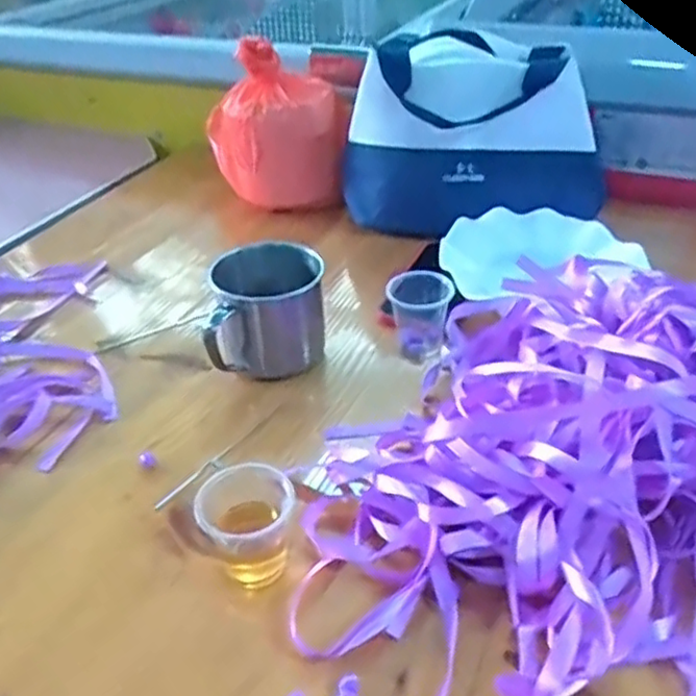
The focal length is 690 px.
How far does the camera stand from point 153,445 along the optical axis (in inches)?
18.75

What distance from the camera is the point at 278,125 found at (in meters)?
0.72

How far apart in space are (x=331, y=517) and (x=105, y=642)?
0.14m

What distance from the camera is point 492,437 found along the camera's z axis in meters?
0.42

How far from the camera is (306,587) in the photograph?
38.0cm

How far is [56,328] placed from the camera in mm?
608

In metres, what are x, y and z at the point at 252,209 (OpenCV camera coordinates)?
(-0.106, -0.153, 0.769)

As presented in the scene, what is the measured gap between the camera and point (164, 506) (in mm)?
430

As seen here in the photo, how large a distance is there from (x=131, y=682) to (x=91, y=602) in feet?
0.18

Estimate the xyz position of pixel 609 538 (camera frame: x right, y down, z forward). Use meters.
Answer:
(0.139, 0.101, 0.368)

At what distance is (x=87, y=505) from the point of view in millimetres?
434

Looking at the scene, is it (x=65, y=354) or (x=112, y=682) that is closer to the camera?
(x=112, y=682)

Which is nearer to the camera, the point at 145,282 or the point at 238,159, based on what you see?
the point at 145,282

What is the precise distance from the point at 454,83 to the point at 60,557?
530 mm

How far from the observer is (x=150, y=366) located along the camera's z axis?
0.55m

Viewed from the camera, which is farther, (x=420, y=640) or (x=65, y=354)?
(x=65, y=354)

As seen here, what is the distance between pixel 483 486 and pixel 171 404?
23.7 centimetres

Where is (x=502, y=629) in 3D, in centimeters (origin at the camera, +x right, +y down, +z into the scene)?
(7.9, 14.4, 35.5)

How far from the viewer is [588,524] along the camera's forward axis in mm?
369

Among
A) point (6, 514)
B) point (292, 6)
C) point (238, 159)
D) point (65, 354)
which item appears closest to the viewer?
point (6, 514)

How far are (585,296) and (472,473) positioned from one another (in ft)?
0.67

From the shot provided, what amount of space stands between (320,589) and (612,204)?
1.717ft

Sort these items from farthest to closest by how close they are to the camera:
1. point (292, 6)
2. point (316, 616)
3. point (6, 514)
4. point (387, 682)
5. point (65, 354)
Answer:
point (292, 6) > point (65, 354) > point (6, 514) > point (316, 616) > point (387, 682)
